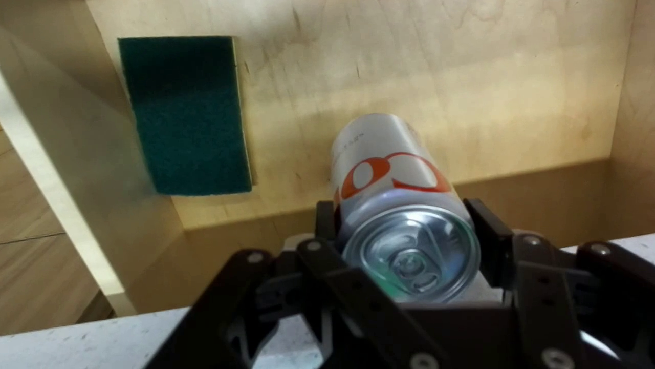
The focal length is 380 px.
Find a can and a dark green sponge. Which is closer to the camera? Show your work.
Can: pixel (406, 237), depth ≈ 14.4 cm
Dark green sponge: pixel (178, 68), depth ≈ 25.1 cm
Comparison: 14.4 < 25.1
Answer: can
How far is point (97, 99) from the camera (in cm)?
23.4
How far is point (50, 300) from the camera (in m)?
0.271
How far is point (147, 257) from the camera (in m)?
0.260
